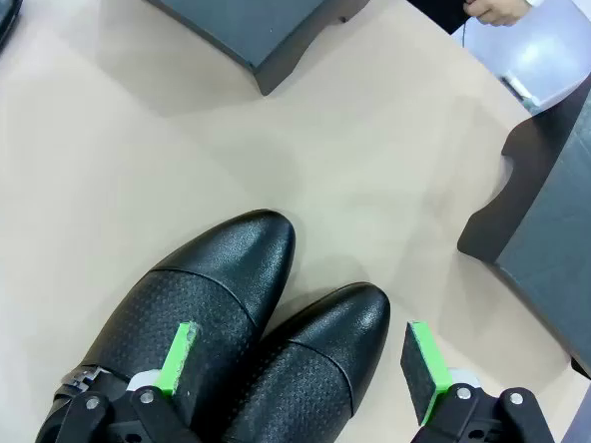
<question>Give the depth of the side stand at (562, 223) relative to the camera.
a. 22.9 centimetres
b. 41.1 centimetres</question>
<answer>a. 22.9 centimetres</answer>
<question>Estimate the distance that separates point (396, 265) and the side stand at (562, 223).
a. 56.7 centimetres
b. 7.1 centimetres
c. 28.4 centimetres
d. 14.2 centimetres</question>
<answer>d. 14.2 centimetres</answer>
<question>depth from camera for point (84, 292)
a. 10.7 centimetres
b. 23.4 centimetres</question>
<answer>b. 23.4 centimetres</answer>
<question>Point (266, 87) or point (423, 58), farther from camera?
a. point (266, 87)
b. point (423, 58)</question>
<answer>b. point (423, 58)</answer>
